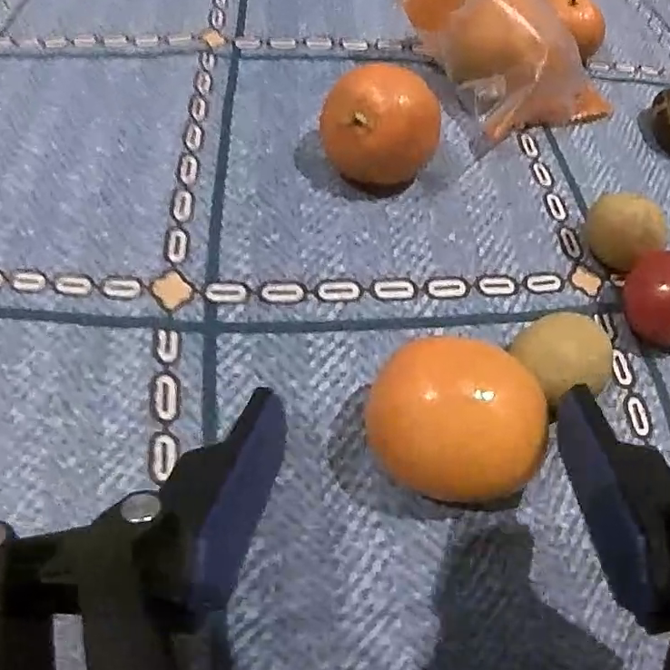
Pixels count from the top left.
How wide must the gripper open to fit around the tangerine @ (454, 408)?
3.9 cm.

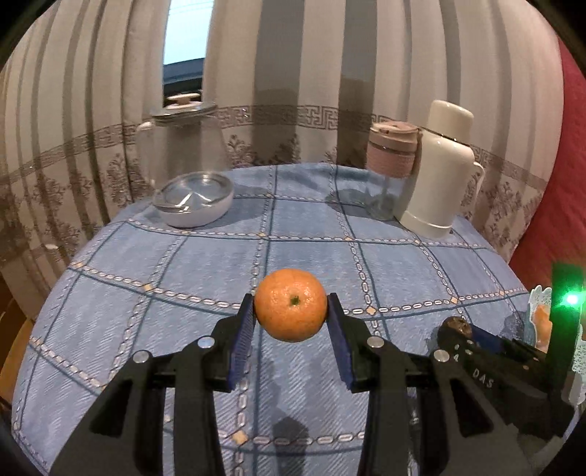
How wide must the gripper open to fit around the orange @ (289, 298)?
3.6 cm.

